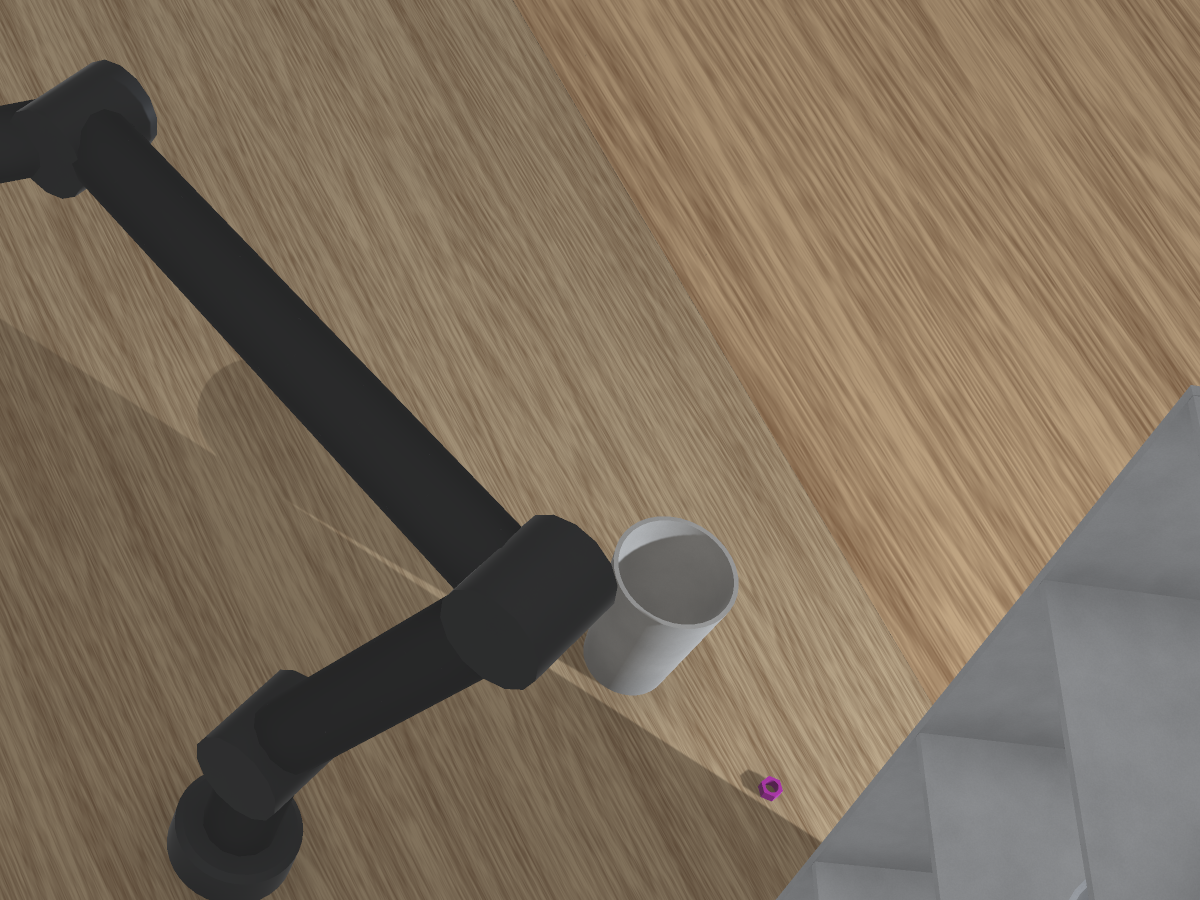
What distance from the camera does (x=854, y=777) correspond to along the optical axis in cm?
172.4

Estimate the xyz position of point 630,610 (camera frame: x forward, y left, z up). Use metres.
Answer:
(1.626, -0.018, -0.096)

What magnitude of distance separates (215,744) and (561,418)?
1.485 ft

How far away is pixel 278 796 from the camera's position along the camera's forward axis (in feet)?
4.714

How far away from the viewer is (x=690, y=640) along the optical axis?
1641 millimetres

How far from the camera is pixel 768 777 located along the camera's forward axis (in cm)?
169.7

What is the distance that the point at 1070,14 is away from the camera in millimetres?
3386

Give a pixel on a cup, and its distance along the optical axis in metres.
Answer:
[669, 589], 1.707 metres

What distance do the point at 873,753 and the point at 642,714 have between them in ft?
0.511

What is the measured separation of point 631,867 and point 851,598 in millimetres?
270

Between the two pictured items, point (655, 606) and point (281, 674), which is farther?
point (655, 606)

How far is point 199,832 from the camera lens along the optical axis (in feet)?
5.018

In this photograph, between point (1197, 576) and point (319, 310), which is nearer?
point (1197, 576)

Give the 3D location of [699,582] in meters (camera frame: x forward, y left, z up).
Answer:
(1.687, -0.062, -0.083)

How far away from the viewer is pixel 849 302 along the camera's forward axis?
300.0cm

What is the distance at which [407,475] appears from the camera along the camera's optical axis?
1.283 metres

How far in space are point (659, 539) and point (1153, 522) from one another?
501 millimetres

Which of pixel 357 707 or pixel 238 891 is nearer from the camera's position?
pixel 357 707
